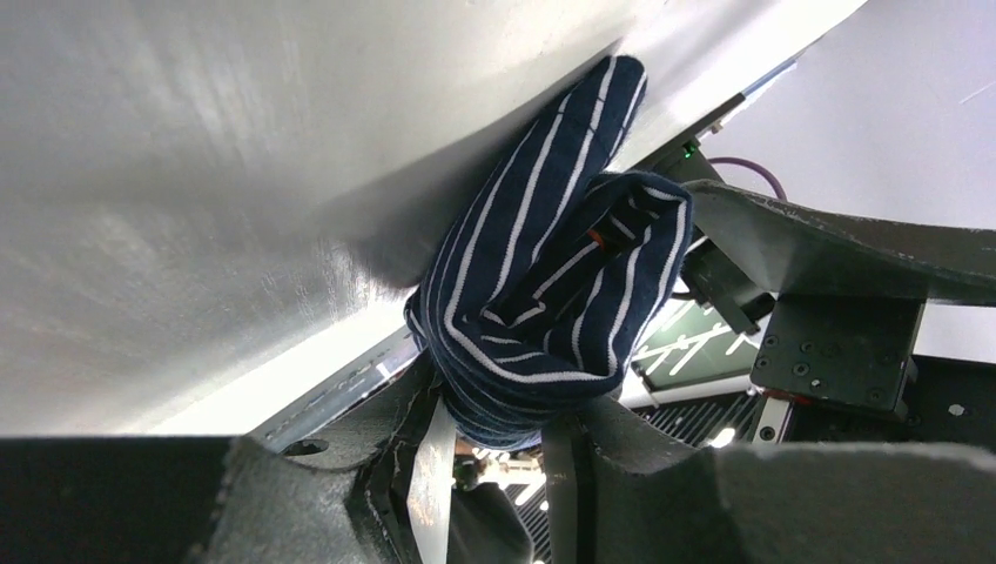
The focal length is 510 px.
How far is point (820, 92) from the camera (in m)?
0.58
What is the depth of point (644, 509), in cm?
4.6
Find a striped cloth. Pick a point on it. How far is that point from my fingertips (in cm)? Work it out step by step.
Where the fingertips would meet: pixel (504, 357), depth ≈ 14.9 cm
Striped cloth: pixel (533, 304), depth ≈ 11.0 cm
Forward = object depth - fingertip depth = 11.0 - 14.9 = -3.9 cm
Right of the fingertips ≈ 0.7 cm
Down from the fingertips ≈ -1.6 cm
Straight-line distance = √(forward² + right² + down²) = √((-3.9)² + 0.7² + (-1.6)²) = 4.3 cm
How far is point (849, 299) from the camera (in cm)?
19.4
